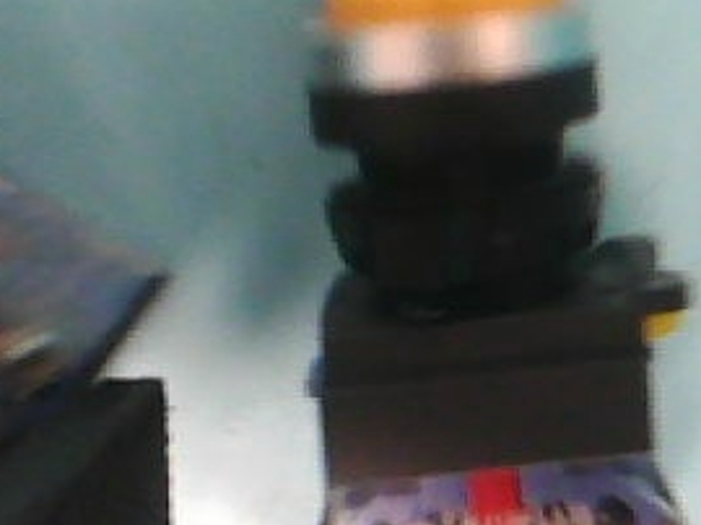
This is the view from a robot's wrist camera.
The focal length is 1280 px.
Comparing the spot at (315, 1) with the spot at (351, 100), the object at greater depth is the spot at (315, 1).
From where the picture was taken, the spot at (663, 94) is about 16.0 centimetres away.
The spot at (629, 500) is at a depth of 13.4 centimetres.
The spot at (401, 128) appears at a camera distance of 12.9 centimetres.
